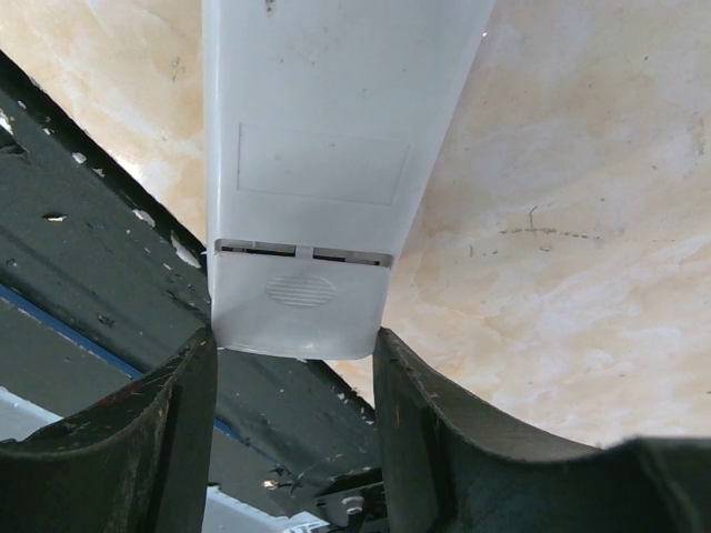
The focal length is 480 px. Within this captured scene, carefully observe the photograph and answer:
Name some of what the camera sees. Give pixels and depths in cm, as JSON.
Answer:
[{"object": "beige worktop", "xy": [618, 222], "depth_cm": 15.5}, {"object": "remote control", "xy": [329, 144], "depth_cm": 10.4}]

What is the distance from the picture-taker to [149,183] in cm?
13.1

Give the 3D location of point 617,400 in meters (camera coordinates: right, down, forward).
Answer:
(0.124, 0.064, 0.239)

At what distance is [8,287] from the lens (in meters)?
0.151

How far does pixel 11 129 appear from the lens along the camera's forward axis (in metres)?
0.113

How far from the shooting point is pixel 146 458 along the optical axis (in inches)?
2.64

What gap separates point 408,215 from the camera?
4.73 inches

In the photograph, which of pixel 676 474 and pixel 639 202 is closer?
pixel 676 474

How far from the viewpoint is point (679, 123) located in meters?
0.131

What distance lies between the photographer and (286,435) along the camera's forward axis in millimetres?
240

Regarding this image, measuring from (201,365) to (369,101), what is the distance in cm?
6.9

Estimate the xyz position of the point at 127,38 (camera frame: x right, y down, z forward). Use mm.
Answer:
(-51, -51, 103)

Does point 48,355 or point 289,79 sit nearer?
point 289,79

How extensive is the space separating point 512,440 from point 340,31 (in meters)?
0.075

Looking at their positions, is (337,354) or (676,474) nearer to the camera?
(676,474)

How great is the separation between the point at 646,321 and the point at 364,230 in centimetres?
13.4

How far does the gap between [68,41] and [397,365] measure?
0.340ft

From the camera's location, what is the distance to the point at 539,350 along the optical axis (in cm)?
20.3
